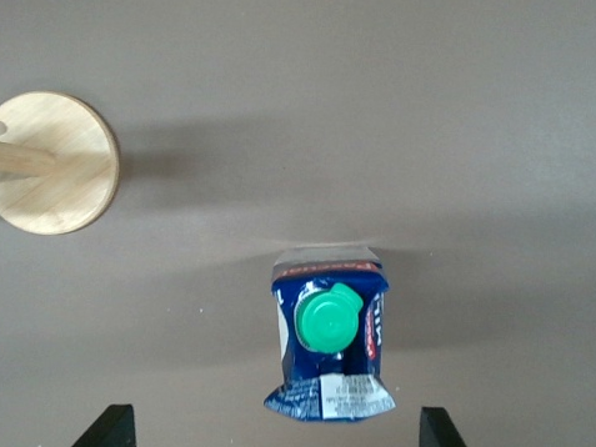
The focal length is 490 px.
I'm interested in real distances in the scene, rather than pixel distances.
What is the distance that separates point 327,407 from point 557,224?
30.3 cm

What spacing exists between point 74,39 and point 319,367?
36.6 centimetres

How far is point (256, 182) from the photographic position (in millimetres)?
436

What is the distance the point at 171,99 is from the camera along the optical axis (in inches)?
17.12

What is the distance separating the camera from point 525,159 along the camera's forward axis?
16.84 inches

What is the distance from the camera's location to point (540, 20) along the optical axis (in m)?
0.422

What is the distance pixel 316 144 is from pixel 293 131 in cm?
2.4

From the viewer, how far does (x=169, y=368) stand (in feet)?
1.462

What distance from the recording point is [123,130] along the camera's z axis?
1.436 ft

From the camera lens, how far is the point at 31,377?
0.450 metres

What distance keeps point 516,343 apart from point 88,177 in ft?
1.359

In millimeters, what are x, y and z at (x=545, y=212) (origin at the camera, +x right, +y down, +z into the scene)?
(222, -9, 429)

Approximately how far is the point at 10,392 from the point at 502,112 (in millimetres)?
521

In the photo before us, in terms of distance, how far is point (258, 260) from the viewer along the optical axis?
0.439 metres

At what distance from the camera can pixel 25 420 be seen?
452 mm

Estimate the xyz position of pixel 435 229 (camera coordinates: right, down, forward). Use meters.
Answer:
(0.123, 0.005, 0.433)

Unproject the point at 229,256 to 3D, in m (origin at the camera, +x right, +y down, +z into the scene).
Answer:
(-0.062, 0.030, 0.439)

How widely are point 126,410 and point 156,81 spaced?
35.1 cm
